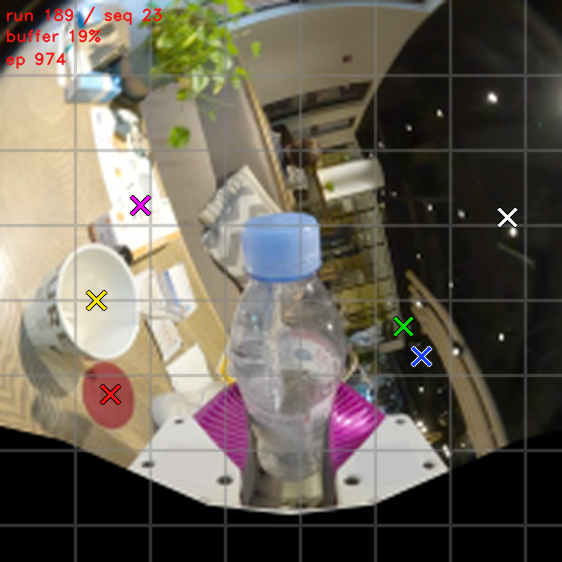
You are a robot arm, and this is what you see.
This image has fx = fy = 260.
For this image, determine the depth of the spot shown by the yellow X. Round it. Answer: I'd say 0.2m.
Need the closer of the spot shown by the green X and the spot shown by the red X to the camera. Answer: The spot shown by the red X is nearer.
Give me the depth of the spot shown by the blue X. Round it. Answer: 5.4m from the camera.
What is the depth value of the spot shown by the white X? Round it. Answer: I'd say 2.0m.
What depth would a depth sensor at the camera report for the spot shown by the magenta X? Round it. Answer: It's roughly 0.3m from the lens.
